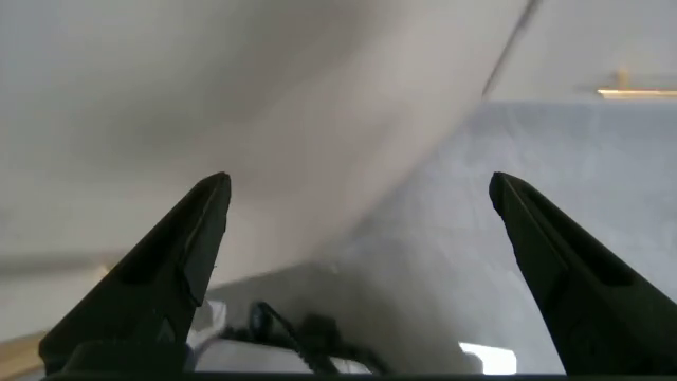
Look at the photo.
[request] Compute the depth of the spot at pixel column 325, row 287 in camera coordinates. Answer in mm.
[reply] It's about 741 millimeters away.
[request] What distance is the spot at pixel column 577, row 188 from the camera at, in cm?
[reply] Around 66.2 centimeters.
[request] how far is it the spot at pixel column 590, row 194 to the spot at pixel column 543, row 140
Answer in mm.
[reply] approx 134 millimeters
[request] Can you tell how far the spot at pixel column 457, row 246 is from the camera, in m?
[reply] It's roughly 0.693 meters from the lens.
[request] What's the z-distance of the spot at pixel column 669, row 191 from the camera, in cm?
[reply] Its depth is about 62.7 centimeters.
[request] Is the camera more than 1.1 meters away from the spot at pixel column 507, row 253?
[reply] no
